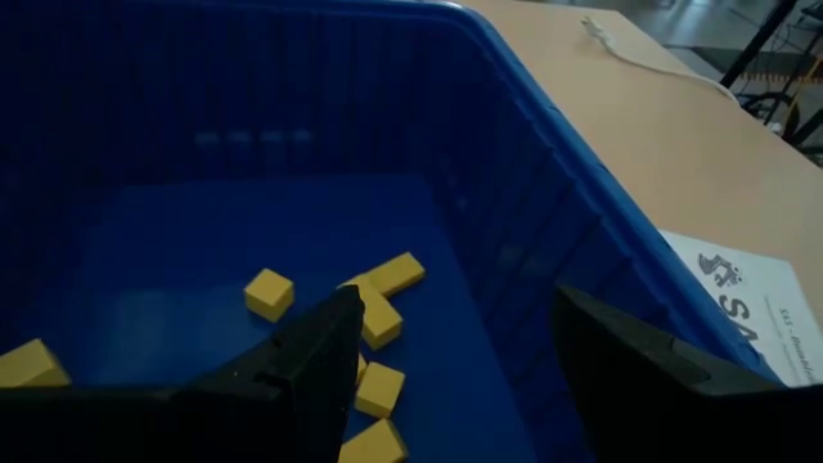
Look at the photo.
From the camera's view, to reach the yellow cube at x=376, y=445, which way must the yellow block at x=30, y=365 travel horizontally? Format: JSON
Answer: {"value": "right"}
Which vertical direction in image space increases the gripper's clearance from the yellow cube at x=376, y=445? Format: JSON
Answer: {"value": "up"}
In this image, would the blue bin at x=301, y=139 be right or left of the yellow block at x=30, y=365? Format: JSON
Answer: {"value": "right"}
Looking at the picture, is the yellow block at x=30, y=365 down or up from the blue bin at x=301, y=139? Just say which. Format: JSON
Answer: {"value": "down"}
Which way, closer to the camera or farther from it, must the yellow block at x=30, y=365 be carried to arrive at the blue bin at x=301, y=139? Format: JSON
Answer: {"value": "farther"}
